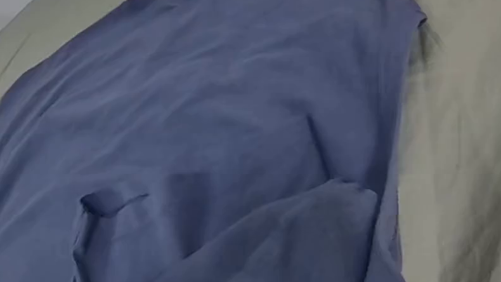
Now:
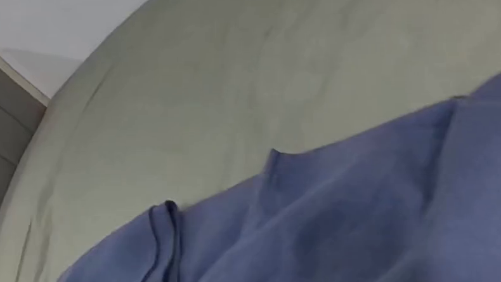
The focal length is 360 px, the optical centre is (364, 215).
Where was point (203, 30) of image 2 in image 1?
[115, 7]
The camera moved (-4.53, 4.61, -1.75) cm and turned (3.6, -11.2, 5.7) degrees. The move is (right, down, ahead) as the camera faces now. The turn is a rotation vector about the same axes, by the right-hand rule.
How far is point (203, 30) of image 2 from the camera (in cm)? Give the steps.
Same point in image 1: (115, 7)
Lens distortion: too large to triangulate
Depth ≈ 43.2 cm
